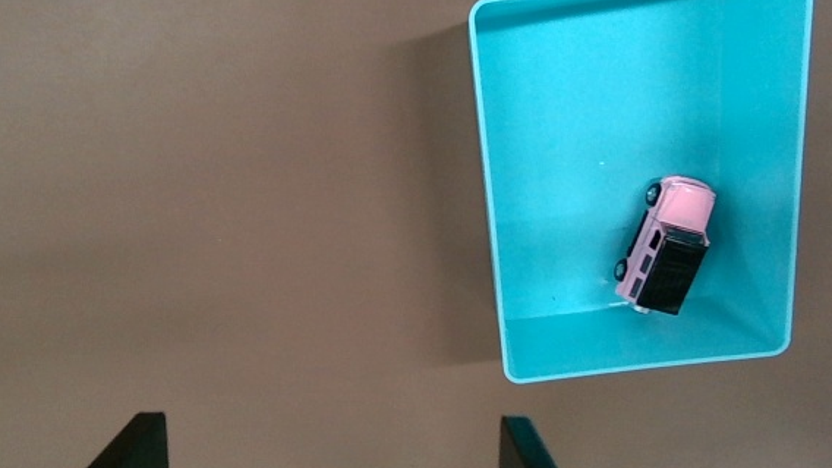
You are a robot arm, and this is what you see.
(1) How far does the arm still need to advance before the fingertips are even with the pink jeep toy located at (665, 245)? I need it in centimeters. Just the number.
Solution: 33.2
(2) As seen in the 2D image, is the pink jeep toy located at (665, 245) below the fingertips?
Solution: no
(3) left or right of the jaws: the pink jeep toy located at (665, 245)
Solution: right
